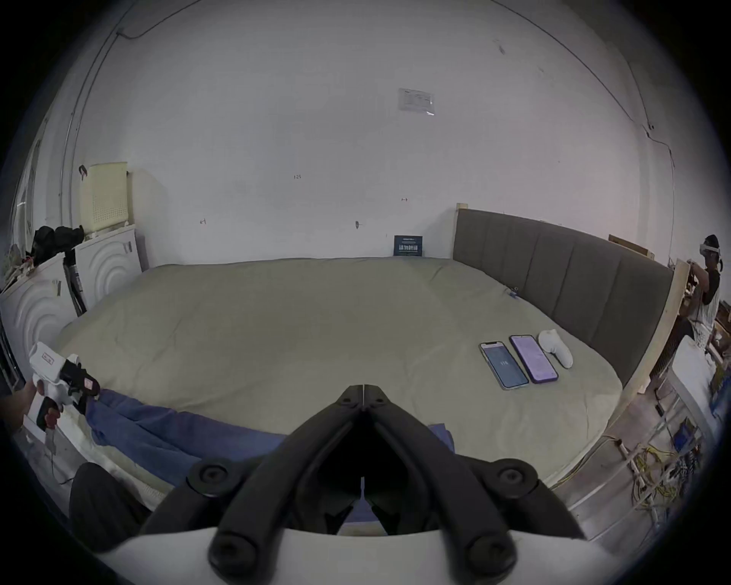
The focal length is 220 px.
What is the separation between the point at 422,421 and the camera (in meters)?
0.301

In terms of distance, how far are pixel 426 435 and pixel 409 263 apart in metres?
1.053

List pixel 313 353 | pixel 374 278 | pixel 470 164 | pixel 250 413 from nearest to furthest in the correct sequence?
pixel 250 413
pixel 313 353
pixel 374 278
pixel 470 164

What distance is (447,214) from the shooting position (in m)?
1.210

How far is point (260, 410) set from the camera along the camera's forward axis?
0.991 ft

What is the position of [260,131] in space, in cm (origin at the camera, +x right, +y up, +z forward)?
(-59.6, 91.6, 91.1)

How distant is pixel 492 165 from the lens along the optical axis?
1090 mm

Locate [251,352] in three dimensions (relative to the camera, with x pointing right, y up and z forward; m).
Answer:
(-0.256, -0.133, 0.432)

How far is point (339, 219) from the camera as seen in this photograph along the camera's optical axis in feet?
3.856

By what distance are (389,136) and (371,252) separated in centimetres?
69.6

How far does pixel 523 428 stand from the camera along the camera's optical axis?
25.3 cm

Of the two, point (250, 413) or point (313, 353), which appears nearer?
point (250, 413)

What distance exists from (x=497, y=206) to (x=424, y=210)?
0.541 meters

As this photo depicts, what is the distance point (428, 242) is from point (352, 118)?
2.824 feet

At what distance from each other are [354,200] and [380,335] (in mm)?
886

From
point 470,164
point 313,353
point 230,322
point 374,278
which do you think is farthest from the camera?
point 470,164

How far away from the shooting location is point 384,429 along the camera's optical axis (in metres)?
0.070

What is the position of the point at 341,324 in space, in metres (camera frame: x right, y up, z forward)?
(-0.063, -0.081, 0.556)

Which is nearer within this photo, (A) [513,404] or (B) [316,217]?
(A) [513,404]

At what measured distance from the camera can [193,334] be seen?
45.7cm

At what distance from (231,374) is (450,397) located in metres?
0.425

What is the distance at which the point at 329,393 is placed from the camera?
1.153 feet

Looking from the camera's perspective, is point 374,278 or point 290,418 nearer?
point 290,418
